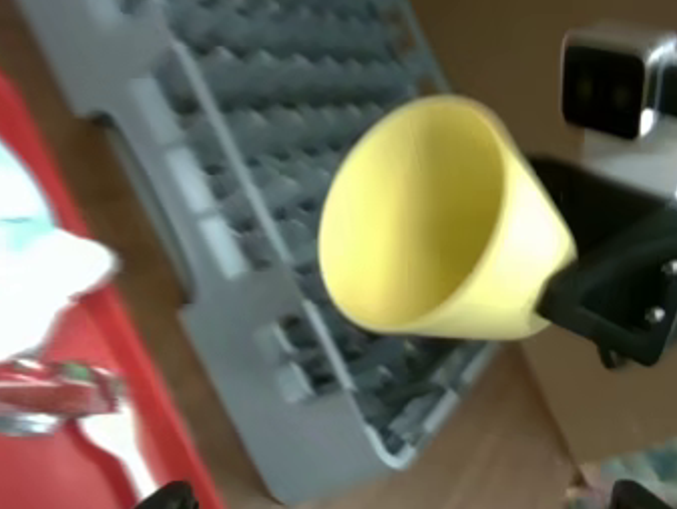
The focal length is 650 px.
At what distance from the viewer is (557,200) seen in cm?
29.8

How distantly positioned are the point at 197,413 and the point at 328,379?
9.6 cm

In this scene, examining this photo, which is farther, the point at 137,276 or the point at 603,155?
the point at 137,276

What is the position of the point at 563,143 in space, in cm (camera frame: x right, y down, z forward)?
(30.6, -15.0, 86.4)

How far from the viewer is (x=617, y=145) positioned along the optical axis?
0.287m

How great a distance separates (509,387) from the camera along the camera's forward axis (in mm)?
878

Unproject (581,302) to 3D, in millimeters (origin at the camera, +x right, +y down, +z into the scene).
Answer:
(92, 18, 237)

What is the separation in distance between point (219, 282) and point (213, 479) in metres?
0.135

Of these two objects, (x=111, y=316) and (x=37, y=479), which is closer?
(x=37, y=479)

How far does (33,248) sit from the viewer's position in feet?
1.214

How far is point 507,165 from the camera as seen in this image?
0.207m

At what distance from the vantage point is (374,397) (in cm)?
56.1

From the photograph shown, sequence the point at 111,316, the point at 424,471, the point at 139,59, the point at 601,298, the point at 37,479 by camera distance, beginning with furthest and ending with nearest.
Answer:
the point at 424,471
the point at 139,59
the point at 111,316
the point at 37,479
the point at 601,298

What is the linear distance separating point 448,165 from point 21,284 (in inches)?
9.41

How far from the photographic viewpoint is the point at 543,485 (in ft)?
2.758

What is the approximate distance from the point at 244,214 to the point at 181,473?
0.566 feet

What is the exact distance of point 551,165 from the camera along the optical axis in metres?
0.309

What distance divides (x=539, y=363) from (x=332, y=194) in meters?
0.785

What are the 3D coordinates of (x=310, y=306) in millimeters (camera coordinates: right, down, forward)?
(-17, 35, 435)

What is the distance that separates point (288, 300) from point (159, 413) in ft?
0.352

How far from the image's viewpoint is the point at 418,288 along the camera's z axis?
0.242m

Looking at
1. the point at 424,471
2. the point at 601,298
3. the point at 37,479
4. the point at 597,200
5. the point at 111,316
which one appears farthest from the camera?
the point at 424,471

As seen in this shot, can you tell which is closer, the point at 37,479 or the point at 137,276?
the point at 37,479
